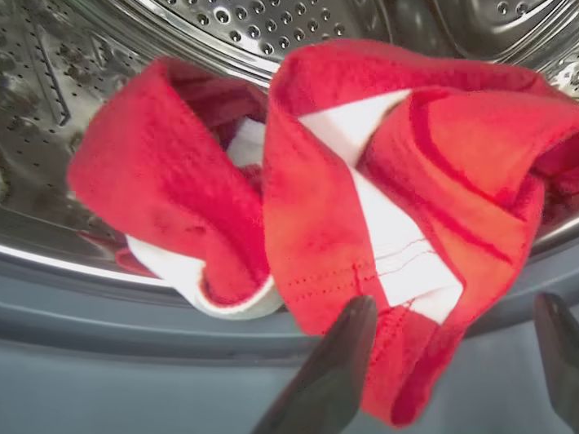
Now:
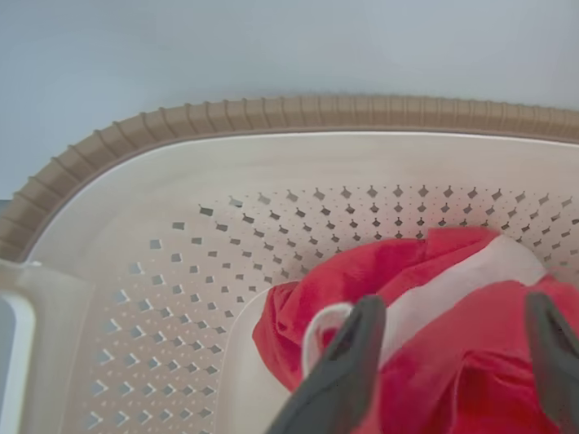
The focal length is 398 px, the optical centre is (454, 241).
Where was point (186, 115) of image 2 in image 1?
out of view
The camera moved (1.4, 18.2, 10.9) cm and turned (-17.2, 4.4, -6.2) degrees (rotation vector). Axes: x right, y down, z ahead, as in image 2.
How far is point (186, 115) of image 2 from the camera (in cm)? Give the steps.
In image 1: out of view, so can't triangulate
Depth by eye ≈ 14.0 cm
